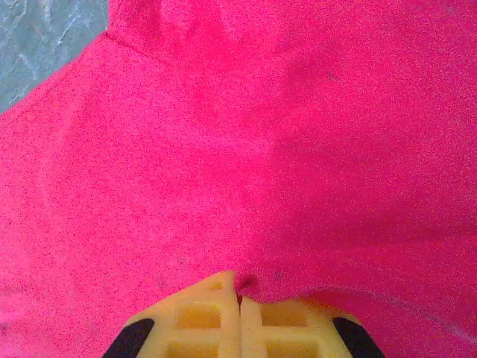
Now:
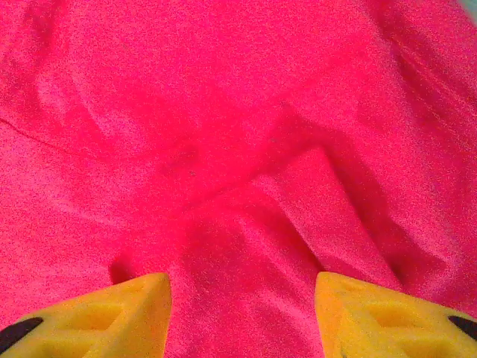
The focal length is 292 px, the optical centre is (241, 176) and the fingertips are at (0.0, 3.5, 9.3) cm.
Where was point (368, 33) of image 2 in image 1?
out of view
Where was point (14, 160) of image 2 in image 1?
[135, 89]
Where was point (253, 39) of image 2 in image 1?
out of view
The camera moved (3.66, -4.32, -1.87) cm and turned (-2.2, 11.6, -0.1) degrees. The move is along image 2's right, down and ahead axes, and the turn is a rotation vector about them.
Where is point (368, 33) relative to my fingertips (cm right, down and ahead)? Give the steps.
In image 1: out of view, so can't triangulate
Estimated depth ≈ 10.6 cm
Right of the camera = (x − centre x) × depth / focal length = (368 − 241) × 10.6 / 292 = 4.6 cm
Down from the camera = (y − centre y) × depth / focal length = (33 − 176) × 10.6 / 292 = -5.2 cm
From the fingertips = (right, down, depth) − fingertips = (4.6, -5.2, 10.6) − (0.0, 3.5, 9.3) = (4.6, -8.7, 1.3) cm
Is that point where the fingertips would close? no
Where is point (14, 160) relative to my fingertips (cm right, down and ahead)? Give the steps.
In image 1: (135, 89)
Lens distortion: small
With the camera's turn undone = (135, 89) rotated by (2.2, -11.6, 0.1) degrees = (60, 67)
Parallax in y = 67 − 160 = -93 px
Pixels from centre = 67 − 176 = -109 px
Depth = (focal length × move down − pixels from centre × move ahead) / parallax = (292 × (-4.32) − (-109) × (-1.87)) / (-93) = (-1261.44 − 203.83) / (-93) = -1465.27 / (-93) = 15.8 cm
Right of the camera ≈ -12.5 cm
Down from the camera ≈ -0.9 cm
From the fingertips = (right, down, depth) − fingertips = (-12.5, -0.9, 15.8) − (0.0, 3.5, 9.3) = (-12.5, -4.4, 6.5) cm
Is that point where the fingertips would close? no
